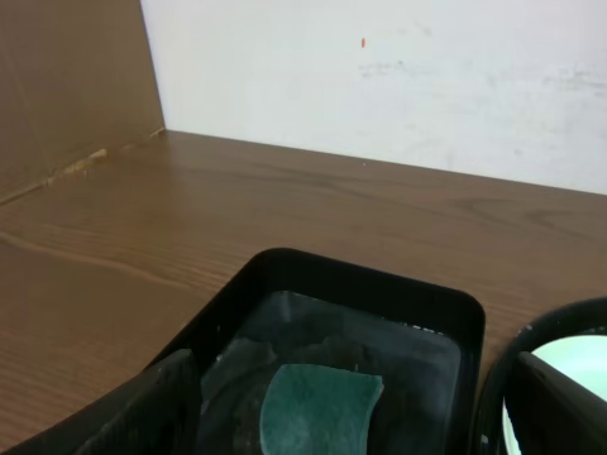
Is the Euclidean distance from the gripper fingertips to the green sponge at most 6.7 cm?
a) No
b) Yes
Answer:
a) No
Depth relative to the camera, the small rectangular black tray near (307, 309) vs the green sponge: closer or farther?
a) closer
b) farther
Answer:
b) farther
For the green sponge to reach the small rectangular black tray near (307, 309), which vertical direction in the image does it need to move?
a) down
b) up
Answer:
b) up
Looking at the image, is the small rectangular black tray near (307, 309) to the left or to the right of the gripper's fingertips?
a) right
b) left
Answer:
b) left
